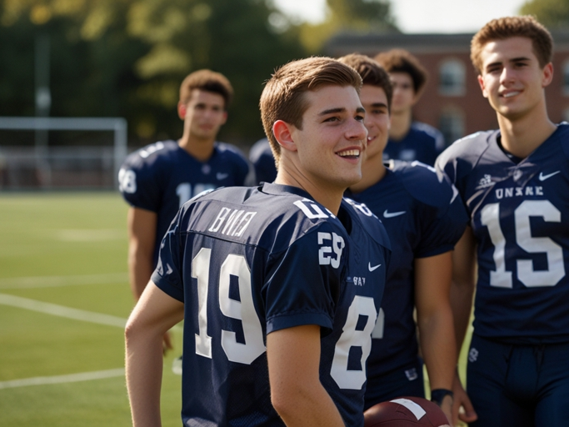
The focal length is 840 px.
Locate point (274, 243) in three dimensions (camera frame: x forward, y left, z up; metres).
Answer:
(2.23, 0.03, -0.08)

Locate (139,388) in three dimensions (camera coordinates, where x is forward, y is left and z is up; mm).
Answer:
(2626, 448, -540)

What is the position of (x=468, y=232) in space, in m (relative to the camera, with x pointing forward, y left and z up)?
(3.84, -0.85, -0.09)

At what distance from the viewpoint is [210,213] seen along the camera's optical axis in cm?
253

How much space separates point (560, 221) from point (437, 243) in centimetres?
51

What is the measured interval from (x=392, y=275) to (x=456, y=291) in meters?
0.52

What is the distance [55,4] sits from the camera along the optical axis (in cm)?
5795

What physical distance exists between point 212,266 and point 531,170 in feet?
5.67

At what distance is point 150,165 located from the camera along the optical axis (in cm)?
604

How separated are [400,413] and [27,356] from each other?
498 centimetres

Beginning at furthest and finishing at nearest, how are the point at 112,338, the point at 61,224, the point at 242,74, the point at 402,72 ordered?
the point at 242,74 → the point at 61,224 → the point at 112,338 → the point at 402,72

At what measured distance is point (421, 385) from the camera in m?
3.59

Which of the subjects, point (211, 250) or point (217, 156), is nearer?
point (211, 250)

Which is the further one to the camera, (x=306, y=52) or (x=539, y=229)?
(x=306, y=52)

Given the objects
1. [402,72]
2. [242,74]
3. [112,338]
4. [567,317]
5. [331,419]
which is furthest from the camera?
[242,74]

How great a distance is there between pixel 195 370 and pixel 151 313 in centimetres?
24

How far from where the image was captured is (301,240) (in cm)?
219

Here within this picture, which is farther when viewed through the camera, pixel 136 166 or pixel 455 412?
pixel 136 166

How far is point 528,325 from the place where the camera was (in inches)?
137

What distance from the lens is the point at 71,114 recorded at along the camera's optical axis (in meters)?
49.3

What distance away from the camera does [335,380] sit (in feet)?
7.96

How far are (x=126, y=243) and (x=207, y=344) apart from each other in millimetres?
14422

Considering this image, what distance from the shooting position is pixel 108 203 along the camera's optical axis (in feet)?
97.0
